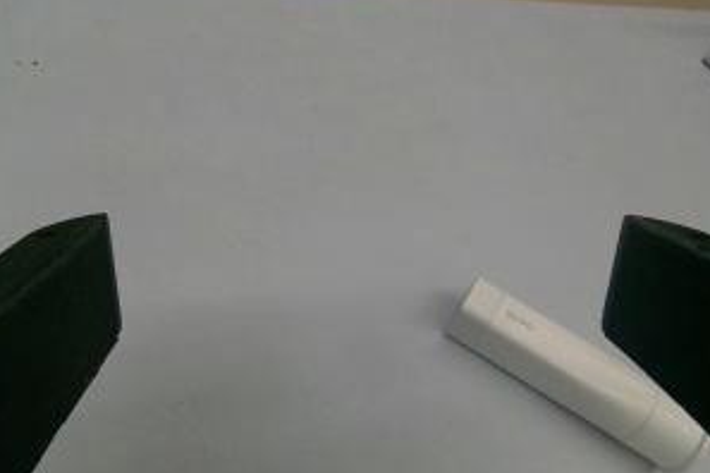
Q1. Quick check: width of the white tube? In centimetres, please.
A1. 2.5

Q2. Need depth of the white tube from the camera. In centimetres, please.
A2. 18.2

